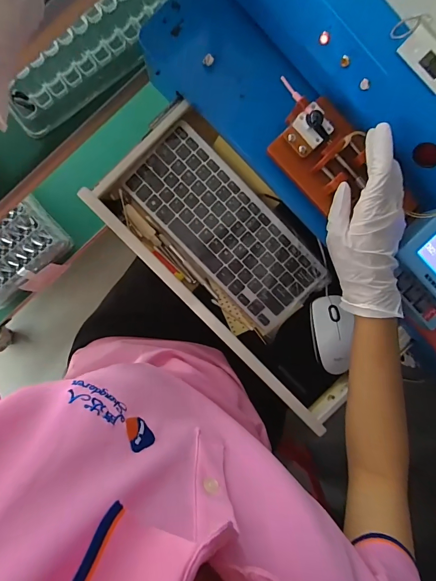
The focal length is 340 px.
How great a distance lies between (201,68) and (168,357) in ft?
1.16

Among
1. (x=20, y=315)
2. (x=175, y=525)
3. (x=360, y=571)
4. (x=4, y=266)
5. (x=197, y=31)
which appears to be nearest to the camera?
(x=175, y=525)

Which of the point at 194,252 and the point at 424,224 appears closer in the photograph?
the point at 424,224

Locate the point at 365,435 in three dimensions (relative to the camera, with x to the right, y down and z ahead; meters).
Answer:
(0.157, 0.155, 0.364)

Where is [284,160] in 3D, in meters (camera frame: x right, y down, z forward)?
(0.075, -0.147, 0.386)

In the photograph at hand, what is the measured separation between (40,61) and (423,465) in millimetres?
1395

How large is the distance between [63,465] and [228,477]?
148 millimetres

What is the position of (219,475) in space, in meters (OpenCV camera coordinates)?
(0.001, 0.149, 0.275)

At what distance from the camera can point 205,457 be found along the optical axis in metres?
0.28

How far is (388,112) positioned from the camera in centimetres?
33.6

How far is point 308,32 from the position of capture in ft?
1.13

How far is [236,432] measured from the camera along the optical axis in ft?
1.08

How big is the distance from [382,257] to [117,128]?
0.67 m

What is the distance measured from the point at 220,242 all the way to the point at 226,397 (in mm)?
203

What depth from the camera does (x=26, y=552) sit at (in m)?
0.15

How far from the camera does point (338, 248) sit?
0.34m

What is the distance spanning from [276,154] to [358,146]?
8.7cm

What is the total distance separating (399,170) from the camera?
0.35 metres

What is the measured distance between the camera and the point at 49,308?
1.01 meters

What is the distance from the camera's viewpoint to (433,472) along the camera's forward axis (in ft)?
3.48

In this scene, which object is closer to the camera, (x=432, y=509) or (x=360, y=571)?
(x=360, y=571)

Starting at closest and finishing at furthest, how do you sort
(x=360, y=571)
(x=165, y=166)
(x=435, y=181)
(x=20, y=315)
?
(x=360, y=571) < (x=435, y=181) < (x=165, y=166) < (x=20, y=315)
